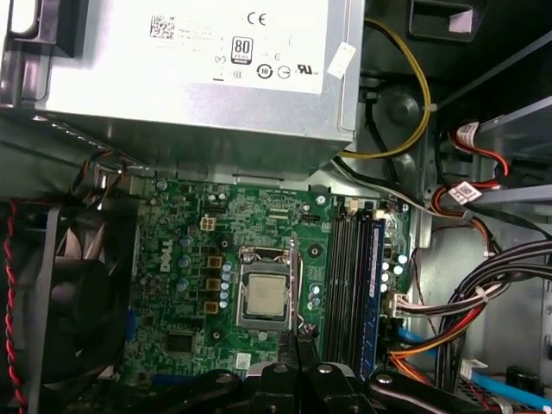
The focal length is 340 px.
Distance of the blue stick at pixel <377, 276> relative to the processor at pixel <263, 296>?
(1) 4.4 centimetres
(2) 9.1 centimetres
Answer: (2) 9.1 centimetres
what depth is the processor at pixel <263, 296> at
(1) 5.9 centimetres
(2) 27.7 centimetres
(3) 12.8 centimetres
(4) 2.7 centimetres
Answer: (2) 27.7 centimetres
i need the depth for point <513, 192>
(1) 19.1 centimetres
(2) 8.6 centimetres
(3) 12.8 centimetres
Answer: (1) 19.1 centimetres
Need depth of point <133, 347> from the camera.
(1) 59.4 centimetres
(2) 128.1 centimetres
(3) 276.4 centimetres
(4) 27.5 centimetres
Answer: (4) 27.5 centimetres
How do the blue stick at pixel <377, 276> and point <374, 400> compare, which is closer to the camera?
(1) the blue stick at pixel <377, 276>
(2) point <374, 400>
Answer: (2) point <374, 400>
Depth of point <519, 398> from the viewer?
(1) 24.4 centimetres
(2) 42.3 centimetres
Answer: (1) 24.4 centimetres
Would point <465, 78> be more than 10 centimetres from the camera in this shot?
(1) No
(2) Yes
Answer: (2) Yes
